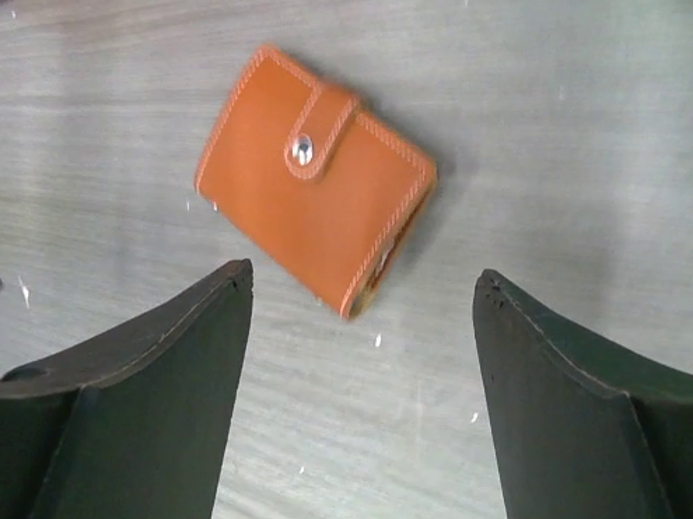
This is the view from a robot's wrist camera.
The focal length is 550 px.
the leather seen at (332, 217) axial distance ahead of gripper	6 cm
